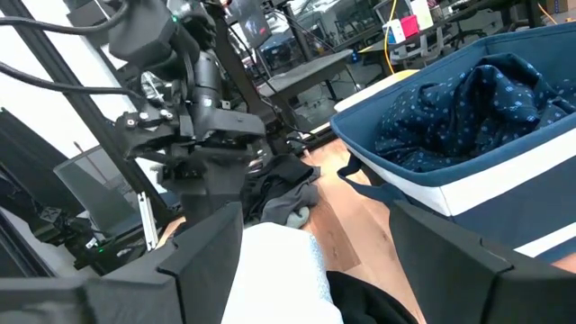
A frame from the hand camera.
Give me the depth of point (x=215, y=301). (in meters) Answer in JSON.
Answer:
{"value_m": 0.078}
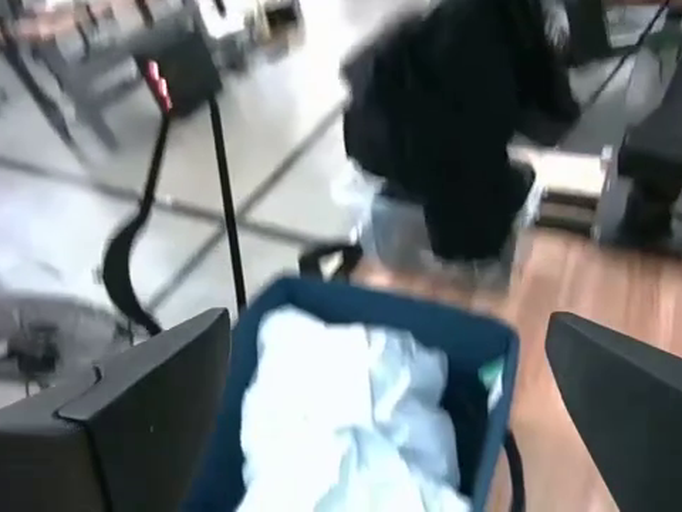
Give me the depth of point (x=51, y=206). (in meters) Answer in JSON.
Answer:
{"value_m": 2.962}
